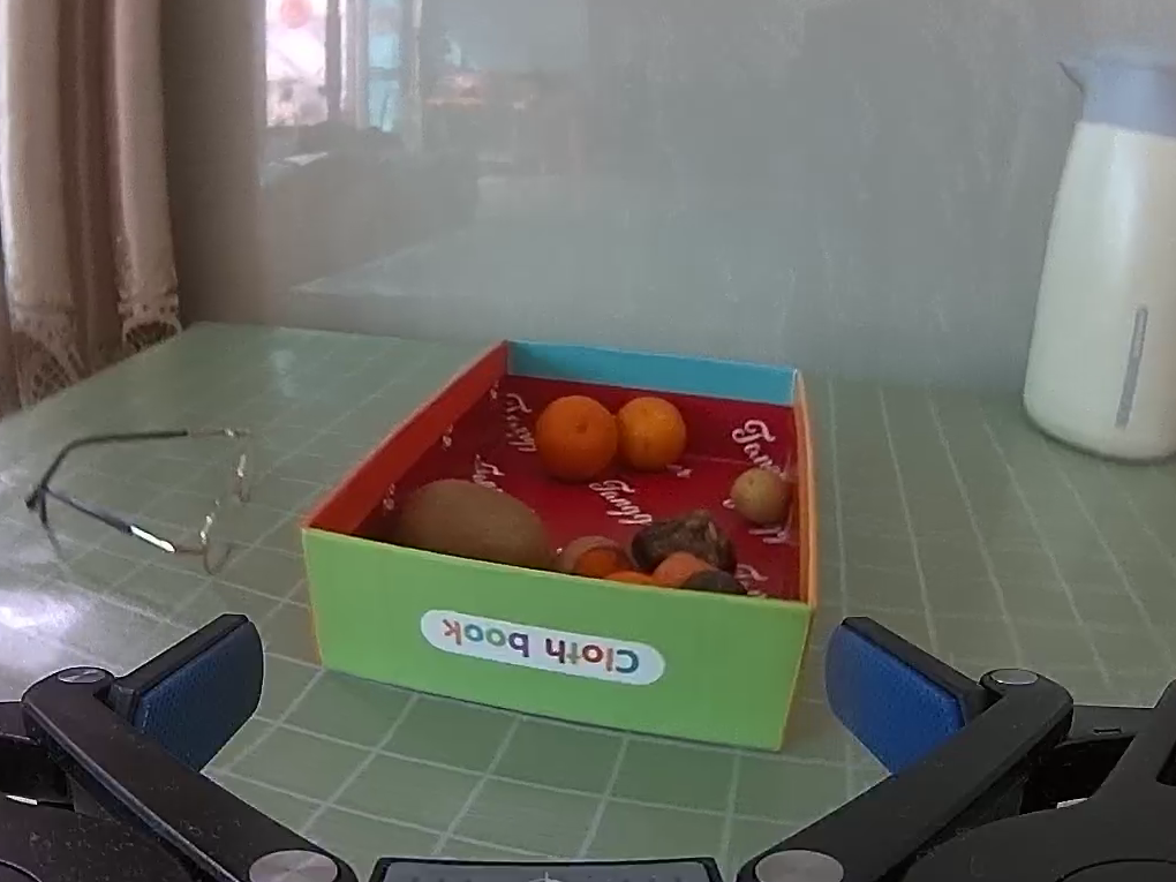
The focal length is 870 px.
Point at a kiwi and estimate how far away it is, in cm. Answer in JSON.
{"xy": [454, 517], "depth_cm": 32.3}
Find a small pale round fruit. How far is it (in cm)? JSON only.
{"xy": [762, 496], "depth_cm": 40.2}
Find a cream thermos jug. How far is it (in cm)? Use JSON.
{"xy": [1133, 235], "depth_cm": 43.8}
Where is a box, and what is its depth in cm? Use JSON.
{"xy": [705, 668], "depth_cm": 25.4}
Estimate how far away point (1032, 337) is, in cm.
53.9
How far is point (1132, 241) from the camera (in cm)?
44.0
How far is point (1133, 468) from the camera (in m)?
0.469
